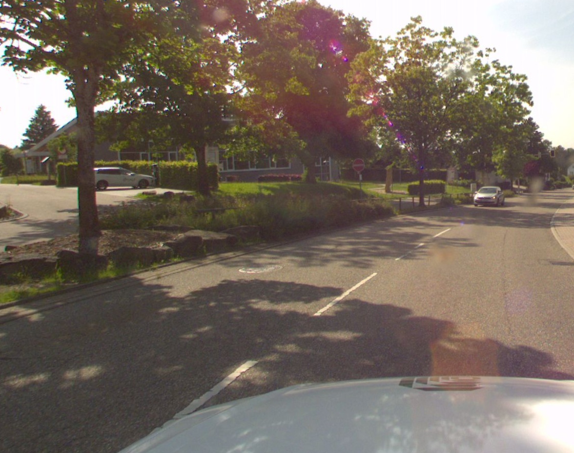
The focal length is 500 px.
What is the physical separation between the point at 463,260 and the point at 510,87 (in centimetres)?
3790

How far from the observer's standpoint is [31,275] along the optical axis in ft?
31.3

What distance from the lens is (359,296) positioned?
7192mm

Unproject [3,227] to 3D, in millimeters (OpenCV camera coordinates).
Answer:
(-8724, -78, 19708)

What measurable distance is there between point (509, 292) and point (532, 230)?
10.3 metres

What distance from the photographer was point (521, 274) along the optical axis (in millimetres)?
7960

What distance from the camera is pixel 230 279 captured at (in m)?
9.11

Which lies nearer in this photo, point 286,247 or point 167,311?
point 167,311

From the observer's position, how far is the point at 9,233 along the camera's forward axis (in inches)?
703

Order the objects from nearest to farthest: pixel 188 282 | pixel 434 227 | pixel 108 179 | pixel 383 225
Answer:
1. pixel 188 282
2. pixel 434 227
3. pixel 383 225
4. pixel 108 179

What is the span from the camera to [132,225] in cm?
1500

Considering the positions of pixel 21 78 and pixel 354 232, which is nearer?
pixel 21 78

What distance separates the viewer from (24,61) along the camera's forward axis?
30.0ft

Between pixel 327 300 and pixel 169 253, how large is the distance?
485 cm

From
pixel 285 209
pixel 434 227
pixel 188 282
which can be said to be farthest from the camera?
pixel 434 227

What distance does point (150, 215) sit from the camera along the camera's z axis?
50.6ft

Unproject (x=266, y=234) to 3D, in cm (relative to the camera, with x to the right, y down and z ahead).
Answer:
(-39, 19, 1435)

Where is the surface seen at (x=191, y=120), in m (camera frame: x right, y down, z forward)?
(-4.36, -5.31, 26.97)

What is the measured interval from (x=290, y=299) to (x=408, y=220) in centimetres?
1488

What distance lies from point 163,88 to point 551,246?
2028 cm

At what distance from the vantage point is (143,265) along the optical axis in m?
10.2

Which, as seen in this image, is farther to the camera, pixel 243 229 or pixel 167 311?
pixel 243 229

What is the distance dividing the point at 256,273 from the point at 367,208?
1264 cm
